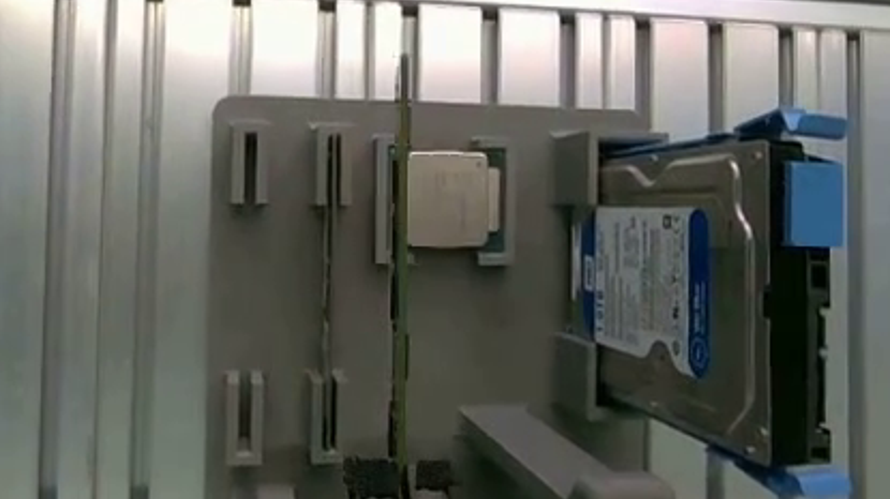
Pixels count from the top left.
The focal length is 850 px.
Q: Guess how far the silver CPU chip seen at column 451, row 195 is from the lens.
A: 38.1 cm.
